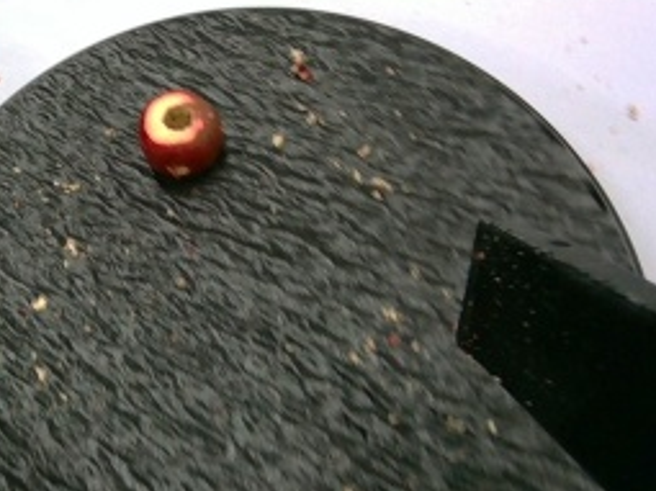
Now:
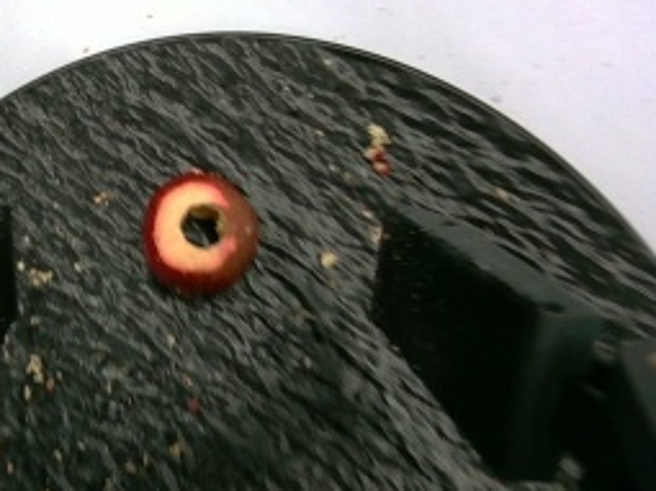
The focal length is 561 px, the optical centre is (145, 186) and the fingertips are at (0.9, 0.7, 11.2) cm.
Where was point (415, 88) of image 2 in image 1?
[318, 22]
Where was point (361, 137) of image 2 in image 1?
[287, 60]
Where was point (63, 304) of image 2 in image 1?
[86, 205]
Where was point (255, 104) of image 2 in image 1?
[211, 55]
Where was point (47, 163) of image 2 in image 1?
[64, 118]
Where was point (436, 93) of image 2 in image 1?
[333, 21]
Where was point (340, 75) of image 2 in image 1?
[265, 25]
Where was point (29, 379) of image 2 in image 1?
[66, 255]
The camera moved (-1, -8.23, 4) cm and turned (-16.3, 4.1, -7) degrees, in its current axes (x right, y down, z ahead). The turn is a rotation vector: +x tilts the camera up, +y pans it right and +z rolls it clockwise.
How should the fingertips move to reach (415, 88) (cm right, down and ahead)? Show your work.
Match in image 1: (318, 22)
Lens distortion: small
With the camera's turn undone = (318, 22) rotated by (16.3, -4.1, 7) degrees = (325, -142)
Disparity in y = -142 − 88 = -230 px
Pixels from centre = -142 − 186 = -328 px
Depth = (focal length × move down − pixels from centre × move ahead) / disparity = (561 × (-8.23) − (-328) × 4) / (-230) = (-4617.03 − (-1312)) / (-230) = -3305.03 / (-230) = 14.4 cm
Right of the camera = (x − centre x) × depth / focal length = (415 − 145) × 14.4 / 561 = 6.9 cm
Down from the camera = (y − centre y) × depth / focal length = (88 − 186) × 14.4 / 561 = -2.5 cm
From the fingertips = (right, down, depth) − fingertips = (6.9, -2.5, 14.4) − (0.9, 0.7, 11.2) = (6.0, -3.2, 3.2) cm
Is that point where the fingertips would close? no
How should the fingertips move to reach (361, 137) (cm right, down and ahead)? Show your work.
Match in image 1: (287, 60)
Lens distortion: small
With the camera's turn undone = (287, 60) rotated by (16.3, -4.1, 7) degrees = (284, -101)
Disparity in y = -101 − 137 = -238 px
Pixels from centre = -101 − 186 = -287 px
Depth = (focal length × move down − pixels from centre × move ahead) / disparity = (561 × (-8.23) − (-287) × 4) / (-238) = (-4617.03 − (-1148)) / (-238) = -3469.03 / (-238) = 14.6 cm
Right of the camera = (x − centre x) × depth / focal length = (361 − 145) × 14.6 / 561 = 5.6 cm
Down from the camera = (y − centre y) × depth / focal length = (137 − 186) × 14.6 / 561 = -1.3 cm
From the fingertips = (right, down, depth) − fingertips = (5.6, -1.3, 14.6) − (0.9, 0.7, 11.2) = (4.7, -2.0, 3.4) cm
Is that point where the fingertips would close? no
